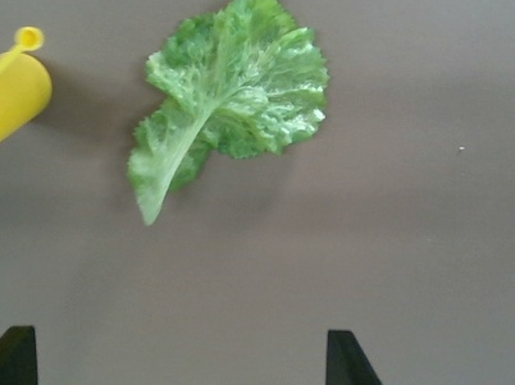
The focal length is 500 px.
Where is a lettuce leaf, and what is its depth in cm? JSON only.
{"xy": [228, 96], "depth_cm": 33.8}
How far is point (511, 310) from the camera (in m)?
0.423
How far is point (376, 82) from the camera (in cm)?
35.5
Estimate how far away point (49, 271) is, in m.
0.403
